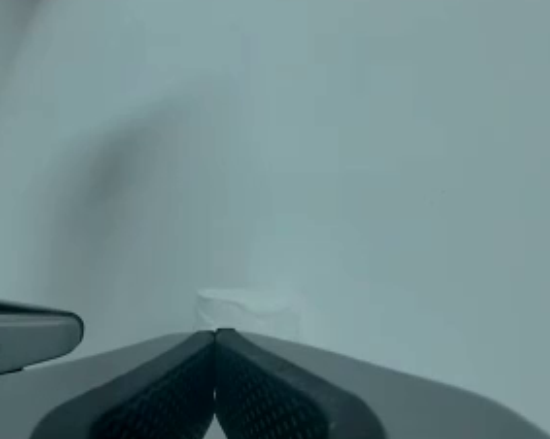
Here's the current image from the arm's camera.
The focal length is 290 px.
### The surface at (457,131) or the roll at pixel (247,309): which one is nearer the camera?
surface at (457,131)

### How far off is the surface at (276,129) from whoever took this picture? Answer in meters. Number only.
0.213

### From this vantage point, how far off is the surface at (484,193)? Answer in meters. Number only.
0.153

### Let me know the depth of the surface at (220,276). Answer in meters. Number only.
0.215

### Camera distance of the surface at (247,237)? Answer in meters. Number only.
0.210

### In this picture, how far from the camera is the surface at (411,269)? Answer in meters. Number only.
0.165

### What distance is the surface at (265,30) from the camera at? Answer in meters. Number only.
0.232

